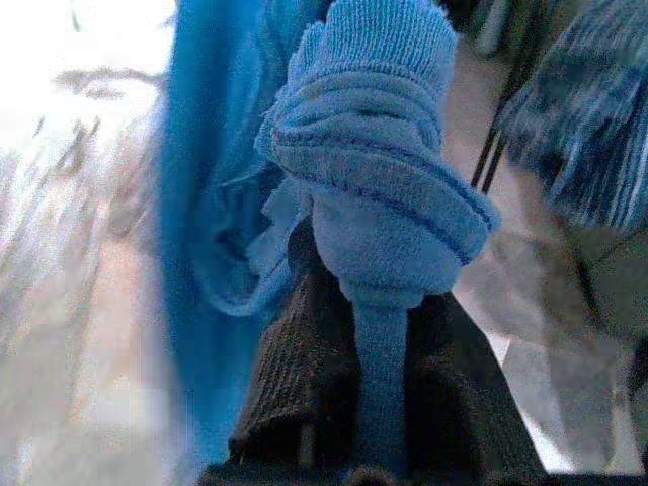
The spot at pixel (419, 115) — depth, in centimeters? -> Its depth is about 6.8 cm.
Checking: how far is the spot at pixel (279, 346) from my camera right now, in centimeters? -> Its depth is about 5.8 cm.
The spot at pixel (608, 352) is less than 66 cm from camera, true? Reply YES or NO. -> NO
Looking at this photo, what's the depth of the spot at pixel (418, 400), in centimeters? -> 5.7 cm.
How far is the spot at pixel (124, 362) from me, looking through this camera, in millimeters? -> Its depth is about 740 mm.
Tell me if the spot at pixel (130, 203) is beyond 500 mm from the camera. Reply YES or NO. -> YES
